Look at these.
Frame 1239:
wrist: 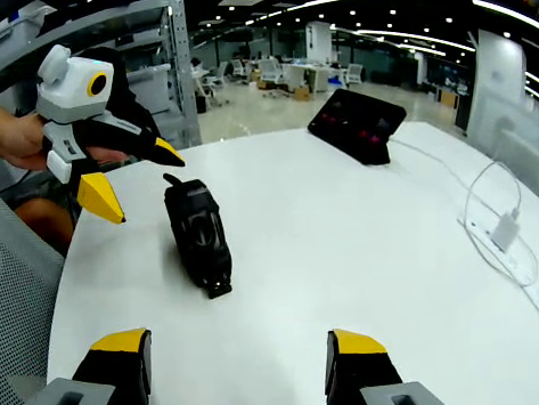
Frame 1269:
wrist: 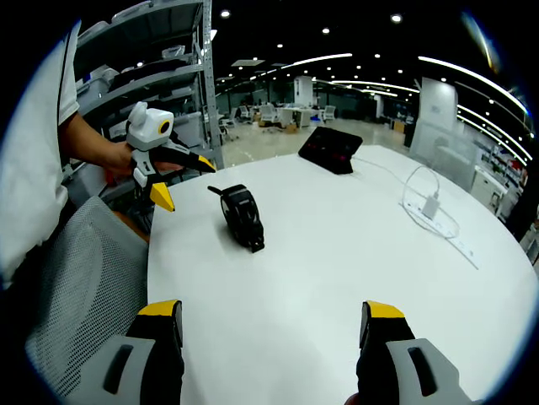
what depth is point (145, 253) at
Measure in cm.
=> 29.6 centimetres
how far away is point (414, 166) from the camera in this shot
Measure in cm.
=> 59.3 centimetres
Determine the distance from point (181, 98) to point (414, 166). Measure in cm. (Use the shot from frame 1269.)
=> 232.0 centimetres
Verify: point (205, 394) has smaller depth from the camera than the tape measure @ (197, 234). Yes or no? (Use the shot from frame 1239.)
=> yes
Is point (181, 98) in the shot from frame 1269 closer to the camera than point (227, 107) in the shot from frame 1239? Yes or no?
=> yes
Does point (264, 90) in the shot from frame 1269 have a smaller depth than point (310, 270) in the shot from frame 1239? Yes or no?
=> no
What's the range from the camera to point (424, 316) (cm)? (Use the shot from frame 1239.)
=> 18.8 centimetres
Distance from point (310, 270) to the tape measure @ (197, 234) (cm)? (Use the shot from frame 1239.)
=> 12.1 centimetres
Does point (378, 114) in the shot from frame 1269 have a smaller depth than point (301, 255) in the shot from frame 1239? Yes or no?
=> no
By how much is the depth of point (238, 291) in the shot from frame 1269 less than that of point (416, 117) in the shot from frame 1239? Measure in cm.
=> 294.4 centimetres
